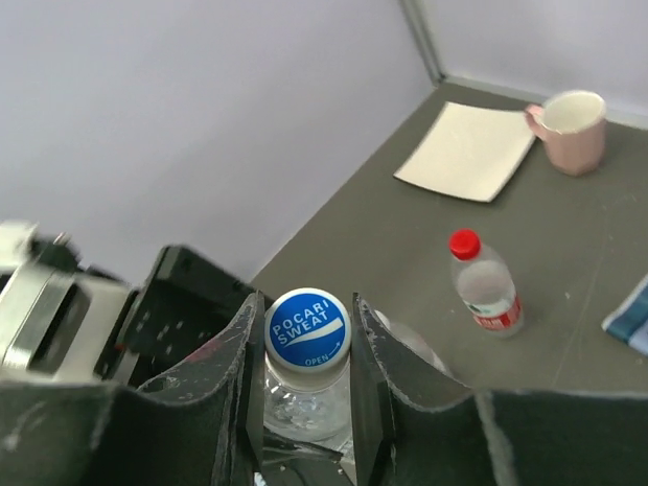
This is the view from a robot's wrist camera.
how far away is the surface at (305, 349) from the camera in this shot
Answer in a sentence. -> The distance from the camera to the surface at (305, 349) comes out to 12.7 cm.
At what distance from the camera does the surface at (550, 195) appear? Answer in a sentence. -> The surface at (550, 195) is at a depth of 66.2 cm.
The surface at (222, 226) farther than the surface at (21, 290) by? Answer in a sentence. -> The surface at (222, 226) is more remote from the camera than the surface at (21, 290) by 70.5 cm.
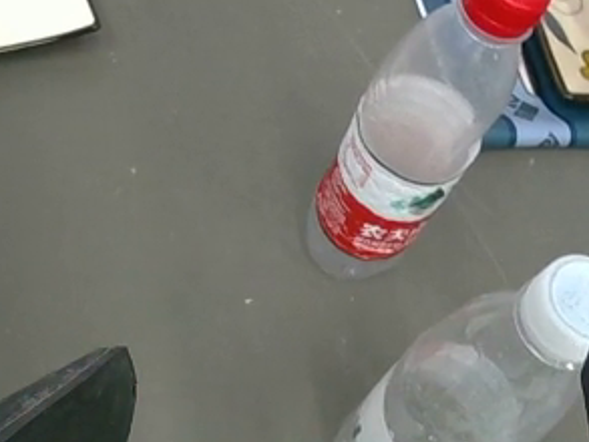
how far away is the surface at (411, 95) from the camera in this shot
Answer in a sentence. -> The distance from the camera to the surface at (411, 95) comes out to 34.0 cm.
At what distance from the camera does the surface at (481, 282) appear? Answer in a sentence. -> The surface at (481, 282) is at a depth of 49.8 cm.
The surface at (187, 85) farther than the surface at (376, 244) by? Answer in a sentence. -> The surface at (187, 85) is more remote from the camera than the surface at (376, 244) by 9.8 cm.
